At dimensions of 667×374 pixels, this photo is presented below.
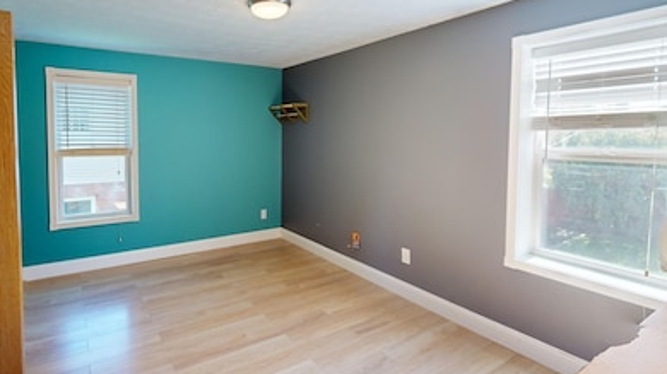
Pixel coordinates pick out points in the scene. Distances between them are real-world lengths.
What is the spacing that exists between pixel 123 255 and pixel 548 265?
134 inches

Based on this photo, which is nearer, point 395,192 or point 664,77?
point 664,77

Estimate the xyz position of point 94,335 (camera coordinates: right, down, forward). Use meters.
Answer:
(-1.57, 0.97, 2.15)

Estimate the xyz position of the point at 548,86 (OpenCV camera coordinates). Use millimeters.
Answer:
(1204, -616, 2370)

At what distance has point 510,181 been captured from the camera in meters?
2.47

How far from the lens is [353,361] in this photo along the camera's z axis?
226cm

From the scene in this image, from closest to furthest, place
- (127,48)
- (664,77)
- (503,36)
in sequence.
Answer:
(664,77)
(503,36)
(127,48)

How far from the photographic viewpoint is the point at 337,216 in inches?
146

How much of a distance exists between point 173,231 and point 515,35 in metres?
3.35

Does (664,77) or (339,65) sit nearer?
(664,77)

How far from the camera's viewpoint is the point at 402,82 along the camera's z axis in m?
2.97

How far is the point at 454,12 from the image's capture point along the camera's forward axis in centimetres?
248

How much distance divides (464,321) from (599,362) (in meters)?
2.47

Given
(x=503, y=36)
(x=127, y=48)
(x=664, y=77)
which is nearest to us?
(x=664, y=77)

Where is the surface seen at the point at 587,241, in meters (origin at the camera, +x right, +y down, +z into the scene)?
(1.34, 0.28, 2.37)

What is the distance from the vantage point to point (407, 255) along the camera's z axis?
3106mm

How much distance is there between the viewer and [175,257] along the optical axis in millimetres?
3578

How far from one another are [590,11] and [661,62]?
1.29ft

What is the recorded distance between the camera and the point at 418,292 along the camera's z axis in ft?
10.0

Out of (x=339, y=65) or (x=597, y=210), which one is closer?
(x=597, y=210)

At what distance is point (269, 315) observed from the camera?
2654 millimetres

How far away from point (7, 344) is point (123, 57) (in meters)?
2.57

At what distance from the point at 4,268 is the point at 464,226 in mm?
2747
